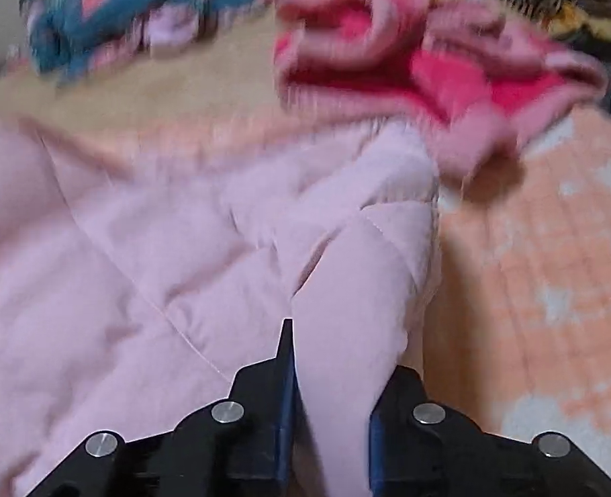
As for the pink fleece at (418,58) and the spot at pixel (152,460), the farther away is the pink fleece at (418,58).
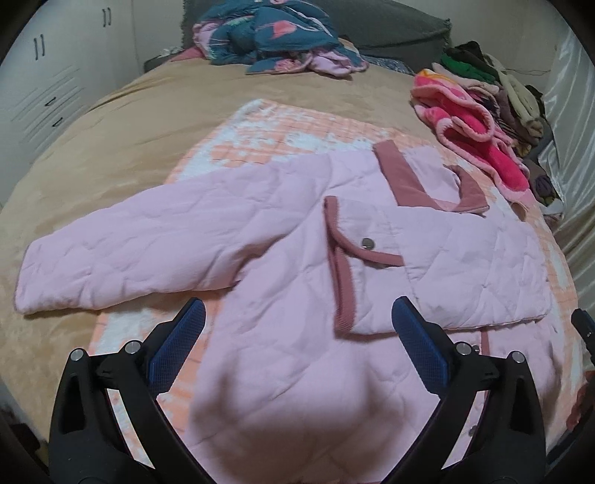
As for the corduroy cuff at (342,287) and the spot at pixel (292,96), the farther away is the spot at pixel (292,96).
